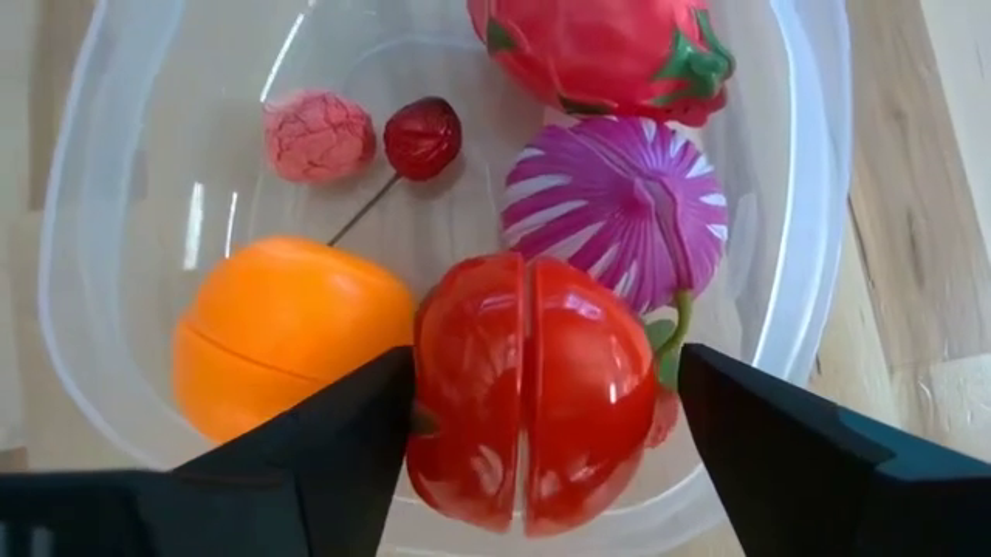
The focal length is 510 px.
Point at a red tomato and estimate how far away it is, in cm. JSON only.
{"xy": [534, 369], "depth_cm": 8.5}
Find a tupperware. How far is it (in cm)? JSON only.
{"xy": [166, 194], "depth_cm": 15.1}
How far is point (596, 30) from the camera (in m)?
0.116
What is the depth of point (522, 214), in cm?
11.8
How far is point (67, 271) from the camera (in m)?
0.148
